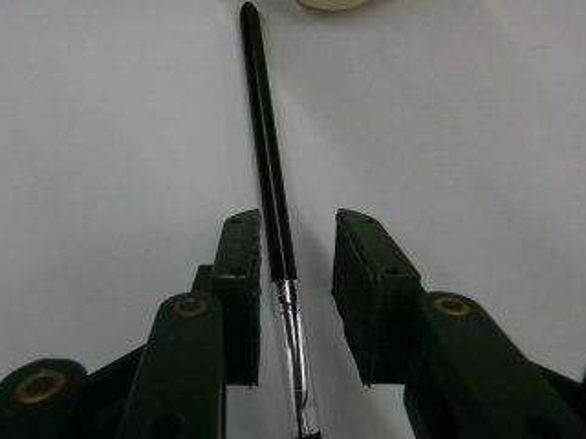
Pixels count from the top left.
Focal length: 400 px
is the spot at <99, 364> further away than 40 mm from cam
Yes.
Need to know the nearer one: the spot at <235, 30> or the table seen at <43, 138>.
table seen at <43, 138>
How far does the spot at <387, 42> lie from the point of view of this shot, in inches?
5.9
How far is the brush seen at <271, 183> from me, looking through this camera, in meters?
0.124
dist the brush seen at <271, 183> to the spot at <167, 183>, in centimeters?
3.2
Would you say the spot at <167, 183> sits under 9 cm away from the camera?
No.
